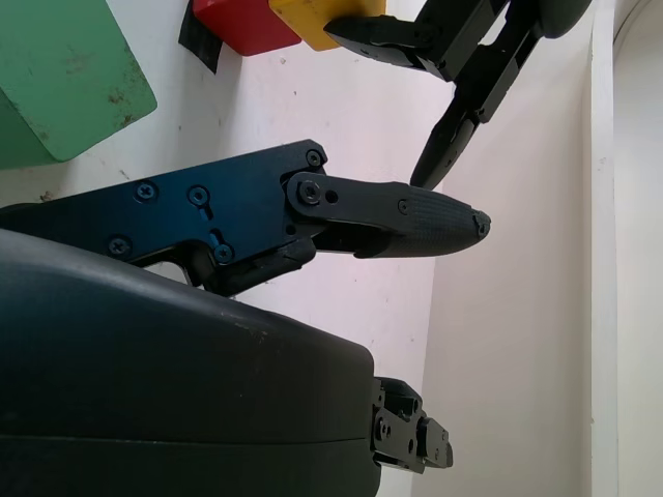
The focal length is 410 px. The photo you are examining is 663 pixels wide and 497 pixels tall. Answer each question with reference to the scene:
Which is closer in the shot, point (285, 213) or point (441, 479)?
point (285, 213)

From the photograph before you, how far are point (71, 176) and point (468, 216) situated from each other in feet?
0.531

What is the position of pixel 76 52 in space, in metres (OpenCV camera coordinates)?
(-0.083, -0.062, 0.126)

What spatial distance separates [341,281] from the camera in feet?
1.299

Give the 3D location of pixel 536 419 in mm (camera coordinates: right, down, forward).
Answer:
(389, 339, 802)

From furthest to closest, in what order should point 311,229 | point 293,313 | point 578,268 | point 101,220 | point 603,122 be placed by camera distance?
point 578,268
point 603,122
point 293,313
point 311,229
point 101,220

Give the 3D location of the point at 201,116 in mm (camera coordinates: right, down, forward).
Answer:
(-80, -76, 233)

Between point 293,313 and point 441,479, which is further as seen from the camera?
point 441,479

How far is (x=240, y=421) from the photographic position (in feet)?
0.214

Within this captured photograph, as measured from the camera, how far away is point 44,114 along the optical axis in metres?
0.119

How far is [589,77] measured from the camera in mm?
782

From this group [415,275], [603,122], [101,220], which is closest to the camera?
[101,220]

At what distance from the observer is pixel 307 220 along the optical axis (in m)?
0.092

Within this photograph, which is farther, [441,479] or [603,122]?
[441,479]

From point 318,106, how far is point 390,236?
274 mm

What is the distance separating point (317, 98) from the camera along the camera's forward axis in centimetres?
34.4

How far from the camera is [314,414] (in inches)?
3.06

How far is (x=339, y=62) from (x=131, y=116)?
272mm

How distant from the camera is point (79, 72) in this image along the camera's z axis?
0.417 ft

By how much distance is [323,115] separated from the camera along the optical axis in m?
0.354

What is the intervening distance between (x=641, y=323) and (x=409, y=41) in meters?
0.831

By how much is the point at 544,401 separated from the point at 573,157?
1.696ft

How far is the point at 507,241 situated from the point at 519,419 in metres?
0.370
